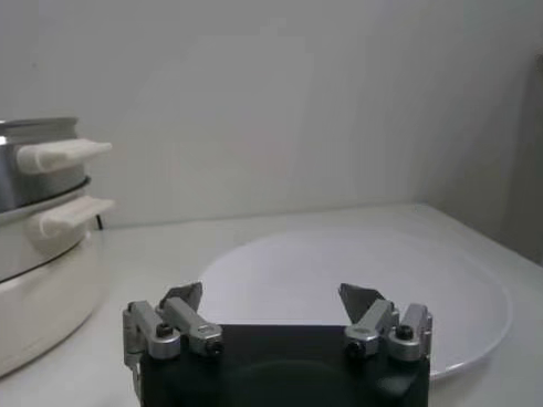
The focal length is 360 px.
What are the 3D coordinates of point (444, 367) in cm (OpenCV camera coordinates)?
(12.2, 11.6, 26.0)

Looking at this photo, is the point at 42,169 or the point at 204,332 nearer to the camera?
the point at 204,332

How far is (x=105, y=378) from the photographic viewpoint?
0.999 ft

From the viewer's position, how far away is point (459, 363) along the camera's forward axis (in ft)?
0.845

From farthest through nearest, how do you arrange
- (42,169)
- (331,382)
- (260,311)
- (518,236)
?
(518,236) > (260,311) > (42,169) > (331,382)

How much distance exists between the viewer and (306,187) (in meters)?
0.736

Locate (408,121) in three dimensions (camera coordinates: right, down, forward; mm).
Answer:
(267, -160, 718)

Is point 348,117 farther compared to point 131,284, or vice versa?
point 348,117

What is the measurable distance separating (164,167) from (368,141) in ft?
1.332

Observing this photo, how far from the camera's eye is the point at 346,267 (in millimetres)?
470

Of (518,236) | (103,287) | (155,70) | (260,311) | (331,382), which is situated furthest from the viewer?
(518,236)

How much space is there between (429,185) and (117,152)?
2.068ft

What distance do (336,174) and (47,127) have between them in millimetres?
533

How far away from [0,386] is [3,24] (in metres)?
0.629

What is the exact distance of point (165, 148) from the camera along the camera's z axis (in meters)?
0.695

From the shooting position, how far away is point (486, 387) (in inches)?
10.94

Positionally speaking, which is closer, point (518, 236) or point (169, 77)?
point (169, 77)

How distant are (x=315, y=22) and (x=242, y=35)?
134 millimetres

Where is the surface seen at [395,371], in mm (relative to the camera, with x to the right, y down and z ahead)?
(46, 63, 137)

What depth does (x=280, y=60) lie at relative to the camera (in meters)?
0.669

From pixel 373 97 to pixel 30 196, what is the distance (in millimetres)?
599

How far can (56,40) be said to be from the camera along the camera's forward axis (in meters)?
0.635

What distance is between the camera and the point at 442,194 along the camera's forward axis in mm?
765
